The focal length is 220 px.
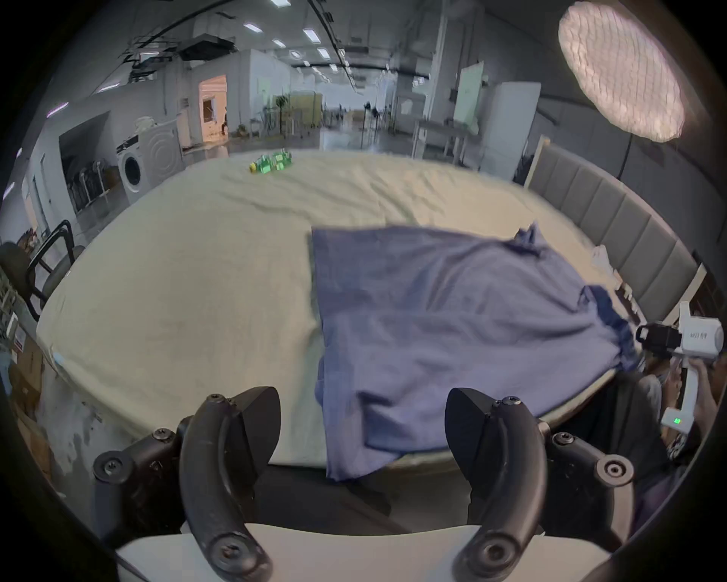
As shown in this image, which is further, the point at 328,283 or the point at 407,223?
the point at 407,223

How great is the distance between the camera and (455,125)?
257.0 centimetres

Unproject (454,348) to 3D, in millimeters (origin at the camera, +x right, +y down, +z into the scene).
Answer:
(98, 61, 217)

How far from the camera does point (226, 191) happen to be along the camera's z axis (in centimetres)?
45.2

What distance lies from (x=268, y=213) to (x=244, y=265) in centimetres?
15.9

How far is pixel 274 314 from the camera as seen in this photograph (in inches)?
8.89

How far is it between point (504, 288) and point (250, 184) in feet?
2.076

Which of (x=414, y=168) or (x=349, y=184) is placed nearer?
(x=349, y=184)

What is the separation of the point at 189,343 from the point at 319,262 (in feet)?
0.627

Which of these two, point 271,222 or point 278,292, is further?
point 271,222

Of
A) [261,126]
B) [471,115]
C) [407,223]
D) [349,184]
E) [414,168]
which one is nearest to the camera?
[407,223]

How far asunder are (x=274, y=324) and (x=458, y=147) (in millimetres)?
4316

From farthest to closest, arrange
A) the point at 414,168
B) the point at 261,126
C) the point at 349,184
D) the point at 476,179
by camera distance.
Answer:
the point at 261,126
the point at 476,179
the point at 414,168
the point at 349,184

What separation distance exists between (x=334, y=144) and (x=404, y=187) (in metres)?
4.153

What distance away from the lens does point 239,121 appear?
4161 millimetres

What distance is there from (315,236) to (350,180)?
323 mm

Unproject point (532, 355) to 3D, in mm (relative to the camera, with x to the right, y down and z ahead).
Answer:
(227, 85, 226)

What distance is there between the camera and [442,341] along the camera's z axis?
22.0 cm

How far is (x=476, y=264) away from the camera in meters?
0.325

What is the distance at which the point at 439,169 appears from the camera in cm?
87.6

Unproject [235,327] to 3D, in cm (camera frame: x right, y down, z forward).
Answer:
(-13.9, 3.9, 20.6)

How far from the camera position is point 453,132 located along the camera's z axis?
2.513 m

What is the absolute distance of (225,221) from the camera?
1.137ft
